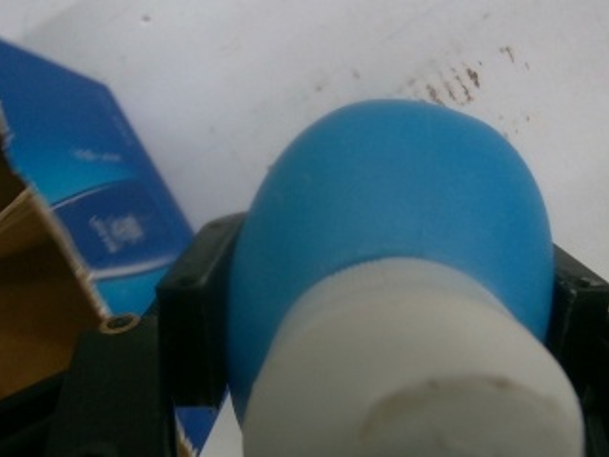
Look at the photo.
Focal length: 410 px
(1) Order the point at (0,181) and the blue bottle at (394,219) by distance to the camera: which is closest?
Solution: Closer: the blue bottle at (394,219)
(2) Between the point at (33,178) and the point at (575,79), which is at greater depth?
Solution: The point at (575,79) sits farther back.
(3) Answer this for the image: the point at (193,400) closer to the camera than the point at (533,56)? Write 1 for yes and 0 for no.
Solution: 1
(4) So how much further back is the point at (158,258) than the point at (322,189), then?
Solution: Estimated 0.196m.
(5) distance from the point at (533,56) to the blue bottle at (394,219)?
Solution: I get 0.330m.
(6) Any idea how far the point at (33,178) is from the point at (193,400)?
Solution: approx 0.164m
